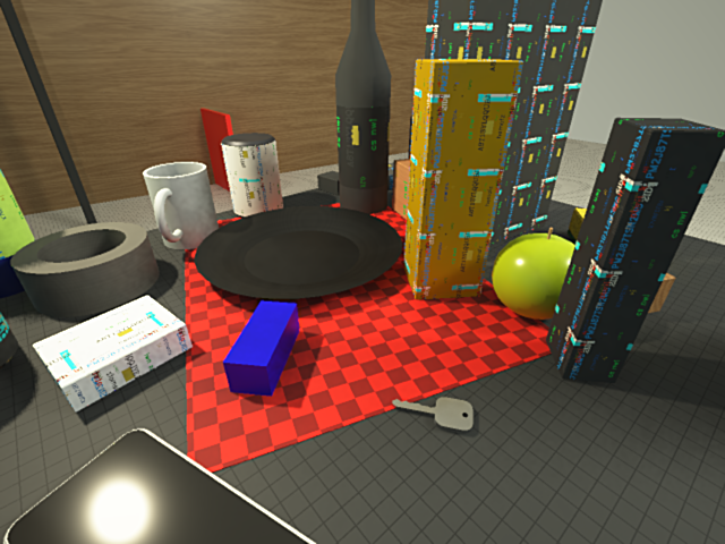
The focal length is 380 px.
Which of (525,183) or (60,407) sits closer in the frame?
(60,407)

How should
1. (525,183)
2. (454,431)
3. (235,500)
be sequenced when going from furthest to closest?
(525,183)
(454,431)
(235,500)

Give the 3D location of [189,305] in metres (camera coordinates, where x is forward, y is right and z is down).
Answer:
(0.371, -0.170, 0.033)

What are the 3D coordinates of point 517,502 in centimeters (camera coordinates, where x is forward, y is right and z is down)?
(20.9, 8.6, 12.7)

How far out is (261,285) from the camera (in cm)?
38.5

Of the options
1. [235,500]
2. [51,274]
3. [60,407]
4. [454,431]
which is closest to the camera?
[235,500]

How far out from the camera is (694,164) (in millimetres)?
200

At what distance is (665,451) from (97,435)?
36.1 cm

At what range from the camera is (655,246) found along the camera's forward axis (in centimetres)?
22.5

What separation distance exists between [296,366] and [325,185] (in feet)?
1.405

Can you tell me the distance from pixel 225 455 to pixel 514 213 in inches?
16.43

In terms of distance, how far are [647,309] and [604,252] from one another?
2.08 inches

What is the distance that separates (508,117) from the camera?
0.968ft

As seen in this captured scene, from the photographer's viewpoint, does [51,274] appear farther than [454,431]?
Yes

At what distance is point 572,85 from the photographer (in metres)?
0.433

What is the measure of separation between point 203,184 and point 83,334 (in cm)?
22.8

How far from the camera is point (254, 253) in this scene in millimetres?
457

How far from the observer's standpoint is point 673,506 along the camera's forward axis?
0.678 feet

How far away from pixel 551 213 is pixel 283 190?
7.913 ft

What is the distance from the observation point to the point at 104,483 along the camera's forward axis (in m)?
0.211

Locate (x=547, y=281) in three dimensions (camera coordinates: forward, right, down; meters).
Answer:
(0.306, 0.150, 0.008)

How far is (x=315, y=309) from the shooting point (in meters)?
0.363
